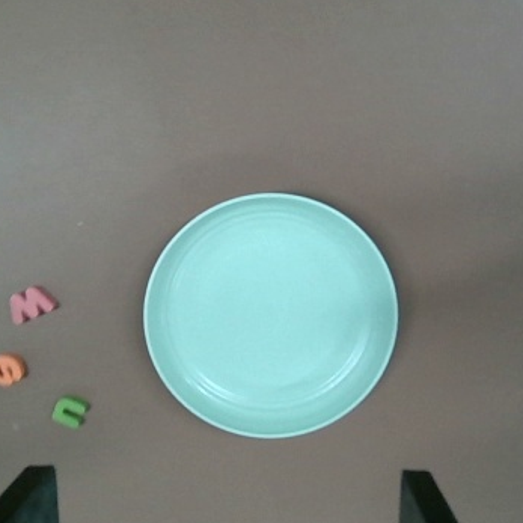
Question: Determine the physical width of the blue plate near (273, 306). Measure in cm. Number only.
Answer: 19.8

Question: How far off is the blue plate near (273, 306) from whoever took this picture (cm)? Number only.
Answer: 47.5

